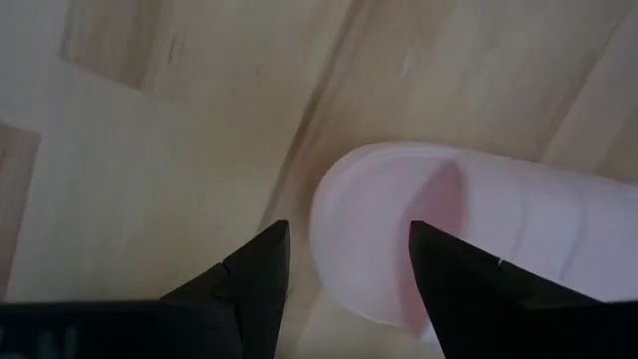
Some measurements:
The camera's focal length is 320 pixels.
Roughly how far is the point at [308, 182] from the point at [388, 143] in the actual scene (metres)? 0.047 m.
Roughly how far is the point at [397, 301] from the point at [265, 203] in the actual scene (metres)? 0.092 m.
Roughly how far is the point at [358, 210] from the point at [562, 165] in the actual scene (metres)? 0.152 m.
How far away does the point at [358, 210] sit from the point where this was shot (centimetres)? 16.2 cm.
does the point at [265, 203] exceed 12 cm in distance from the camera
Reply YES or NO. YES.
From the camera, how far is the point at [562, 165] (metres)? 0.211 m.
